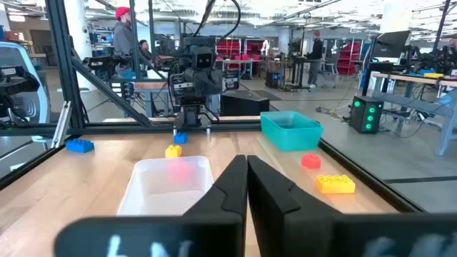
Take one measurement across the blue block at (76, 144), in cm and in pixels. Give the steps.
Actual size: about 7.4 cm
Edge pixels: (66, 143), (93, 147)
Apparent size = sqrt((93 - 66)^2 + (147 - 143)^2) = 27 px
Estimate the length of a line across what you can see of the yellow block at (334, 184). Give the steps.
Actual size: about 7.2 cm
Edge pixels: (315, 185), (354, 183)
Apparent size = sqrt((354 - 315)^2 + (185 - 183)^2) = 39 px
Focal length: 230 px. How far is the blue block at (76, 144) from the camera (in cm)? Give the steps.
Depth = focal length * actual size / apparent size = 230 * 7.4 / 27 = 63.0 cm
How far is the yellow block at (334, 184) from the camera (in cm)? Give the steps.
Depth = focal length * actual size / apparent size = 230 * 7.2 / 39 = 42.5 cm
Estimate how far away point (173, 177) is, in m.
0.441
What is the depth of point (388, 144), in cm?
286.0
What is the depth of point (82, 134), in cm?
73.6
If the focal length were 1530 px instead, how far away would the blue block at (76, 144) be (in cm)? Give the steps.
Depth = focal length * actual size / apparent size = 1530 * 7.4 / 27 = 419.3 cm
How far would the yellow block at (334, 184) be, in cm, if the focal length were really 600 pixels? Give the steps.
Depth = focal length * actual size / apparent size = 600 * 7.2 / 39 = 110.8 cm
